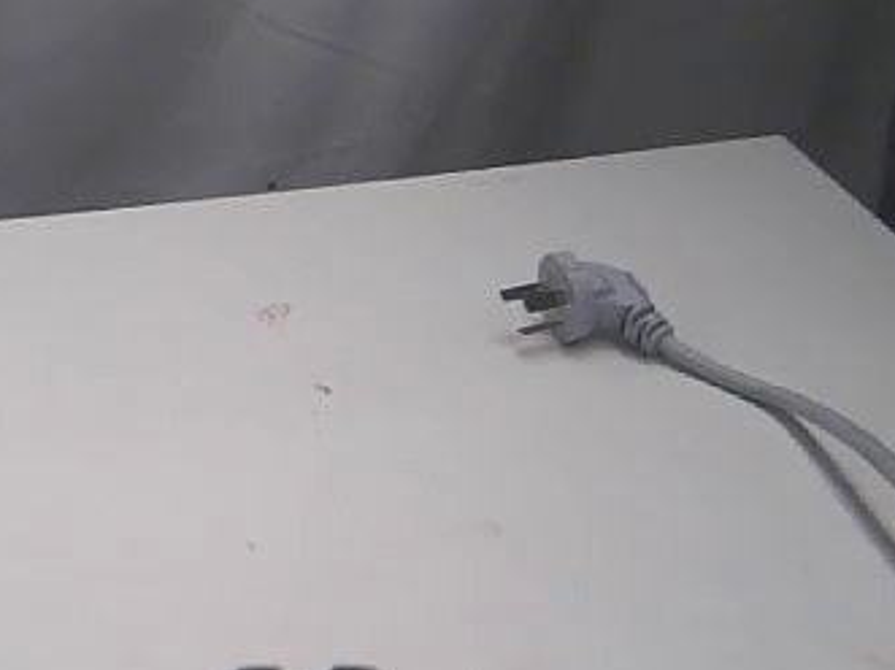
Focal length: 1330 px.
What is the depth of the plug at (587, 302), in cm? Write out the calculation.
True size ≈ 6.1 cm
Endpoints: (511, 286), (667, 319)
Size in pixels = sqrt((667 - 511)^2 + (319 - 286)^2) = 159 px
Distance from the camera = focal length * true size / size in pixels = 1330 * 6.1 / 159 = 51.0 cm
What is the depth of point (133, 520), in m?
0.45
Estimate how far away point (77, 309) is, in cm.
58.3
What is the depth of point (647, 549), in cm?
41.8
